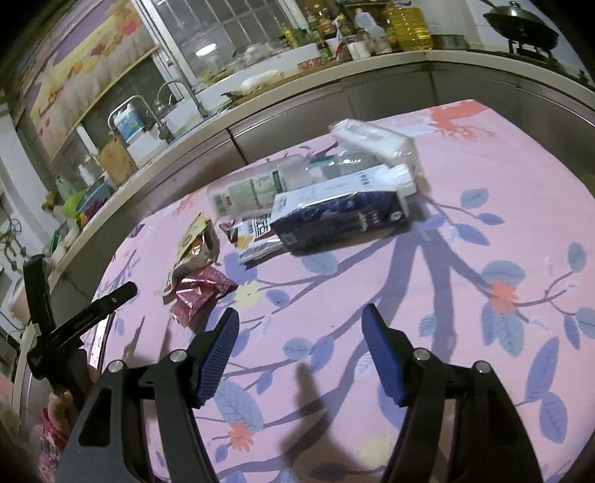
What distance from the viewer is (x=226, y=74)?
82.0 centimetres

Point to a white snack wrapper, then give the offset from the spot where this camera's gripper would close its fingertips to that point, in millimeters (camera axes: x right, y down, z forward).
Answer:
[255,237], offset (-52, -55, 131)

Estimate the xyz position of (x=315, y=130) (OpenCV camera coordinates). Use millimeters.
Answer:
(49, -381, 636)

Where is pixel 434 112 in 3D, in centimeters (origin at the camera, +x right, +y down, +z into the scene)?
(25.0, -26.2, 30.6)

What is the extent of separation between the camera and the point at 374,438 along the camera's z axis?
109 mm

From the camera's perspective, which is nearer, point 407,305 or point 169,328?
point 407,305

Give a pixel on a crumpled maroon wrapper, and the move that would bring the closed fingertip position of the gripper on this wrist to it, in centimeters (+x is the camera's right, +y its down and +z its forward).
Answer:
(201, 294), offset (-11.0, 0.8, 10.7)

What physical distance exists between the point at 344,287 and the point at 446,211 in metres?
0.128

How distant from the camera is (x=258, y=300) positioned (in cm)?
22.4

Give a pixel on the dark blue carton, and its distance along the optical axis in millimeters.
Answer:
[342, 215], 191 millimeters

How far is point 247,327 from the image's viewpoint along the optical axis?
20.9cm

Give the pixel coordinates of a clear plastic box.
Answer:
(372, 139)

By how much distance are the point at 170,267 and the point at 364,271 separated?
0.316 meters

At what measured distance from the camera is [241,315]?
0.723 ft

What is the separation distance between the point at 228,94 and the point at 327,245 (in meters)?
0.957

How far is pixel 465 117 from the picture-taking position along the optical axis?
0.855 feet

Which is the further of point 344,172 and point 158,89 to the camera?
point 158,89

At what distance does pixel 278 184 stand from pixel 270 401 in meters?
0.209

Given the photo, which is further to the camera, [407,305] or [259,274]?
[259,274]

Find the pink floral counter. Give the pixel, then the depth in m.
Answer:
[465, 297], 0.138 m

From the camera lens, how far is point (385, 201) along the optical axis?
178 millimetres

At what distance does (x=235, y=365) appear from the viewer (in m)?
0.186

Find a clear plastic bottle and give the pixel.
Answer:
(283, 181)
